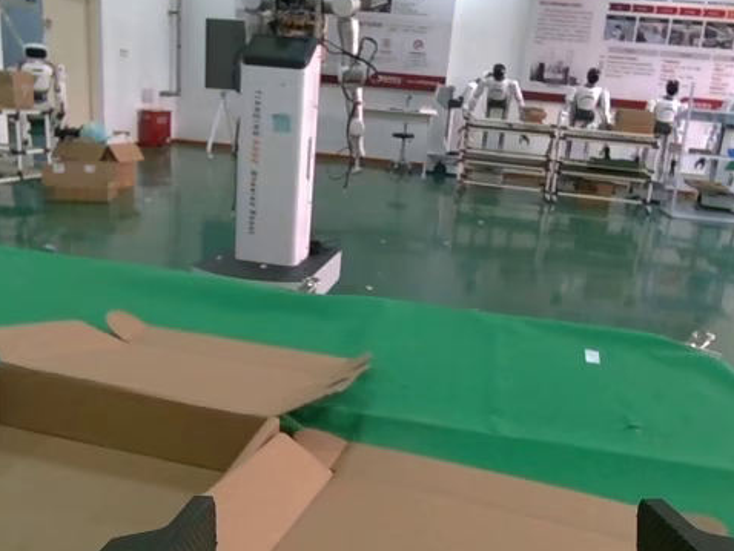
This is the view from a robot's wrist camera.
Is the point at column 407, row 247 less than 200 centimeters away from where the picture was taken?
No

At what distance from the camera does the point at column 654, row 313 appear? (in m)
I'd estimate 3.231 meters.

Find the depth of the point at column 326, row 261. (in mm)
Around 2818 millimeters.

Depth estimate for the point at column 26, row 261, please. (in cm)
Roughly 88.9 centimeters.

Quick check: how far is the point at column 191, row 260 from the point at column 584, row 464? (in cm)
337.5 centimeters or so.

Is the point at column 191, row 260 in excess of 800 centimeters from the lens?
No

